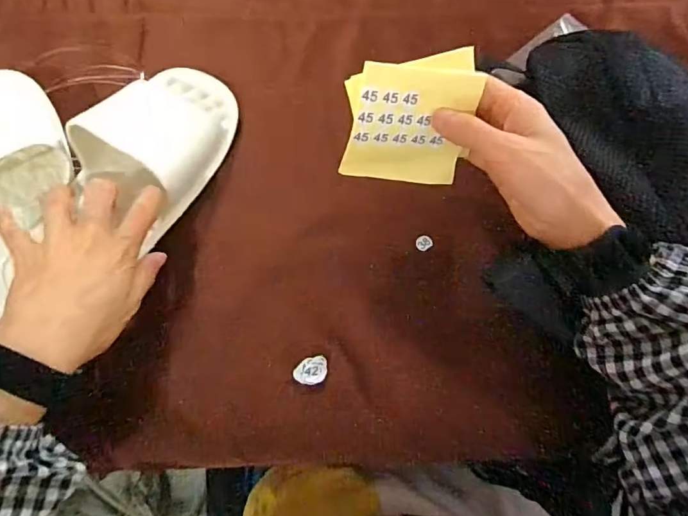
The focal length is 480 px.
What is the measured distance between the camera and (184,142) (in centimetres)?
38.9

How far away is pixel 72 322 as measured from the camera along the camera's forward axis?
0.295m

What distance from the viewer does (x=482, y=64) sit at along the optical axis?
1.490 feet

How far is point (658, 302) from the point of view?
275 mm

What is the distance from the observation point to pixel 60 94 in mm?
429

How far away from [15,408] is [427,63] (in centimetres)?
31.7

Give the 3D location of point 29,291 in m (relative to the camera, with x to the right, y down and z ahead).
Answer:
(-0.194, 0.020, 0.298)

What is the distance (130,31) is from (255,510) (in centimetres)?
50.2

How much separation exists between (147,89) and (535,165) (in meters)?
0.321

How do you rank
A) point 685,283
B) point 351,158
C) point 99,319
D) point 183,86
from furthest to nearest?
point 183,86 > point 351,158 > point 99,319 > point 685,283

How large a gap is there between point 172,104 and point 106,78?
90 mm

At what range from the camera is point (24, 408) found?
0.273m

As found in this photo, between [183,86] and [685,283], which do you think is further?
[183,86]

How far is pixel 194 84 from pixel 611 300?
0.388 metres

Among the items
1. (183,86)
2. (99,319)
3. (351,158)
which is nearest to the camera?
(99,319)

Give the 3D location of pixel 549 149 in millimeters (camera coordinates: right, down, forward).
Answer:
(126, -66, 290)

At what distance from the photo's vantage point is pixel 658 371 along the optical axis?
10.91 inches

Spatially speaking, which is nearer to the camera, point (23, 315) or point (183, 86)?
point (23, 315)

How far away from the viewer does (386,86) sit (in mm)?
300

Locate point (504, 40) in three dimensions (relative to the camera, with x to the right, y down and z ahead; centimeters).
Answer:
(15.5, -21.0, 45.7)

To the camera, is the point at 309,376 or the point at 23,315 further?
the point at 309,376

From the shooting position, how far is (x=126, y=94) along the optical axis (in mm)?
399

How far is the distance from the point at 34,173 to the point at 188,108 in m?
0.137
